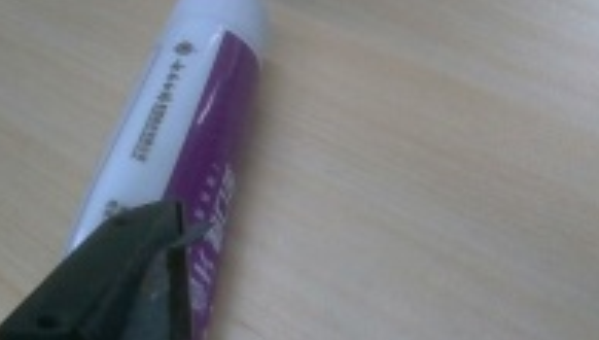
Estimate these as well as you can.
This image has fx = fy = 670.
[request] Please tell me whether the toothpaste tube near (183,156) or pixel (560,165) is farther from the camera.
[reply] Pixel (560,165).
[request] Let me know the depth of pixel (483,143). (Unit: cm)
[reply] Around 18.1 centimeters.
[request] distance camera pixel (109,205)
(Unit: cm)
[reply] Around 13.3 centimeters.
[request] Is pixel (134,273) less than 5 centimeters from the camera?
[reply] Nope.
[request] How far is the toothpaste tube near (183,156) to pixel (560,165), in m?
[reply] Around 0.098 meters.
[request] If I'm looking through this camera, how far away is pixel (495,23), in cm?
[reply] Around 21.1 centimeters.
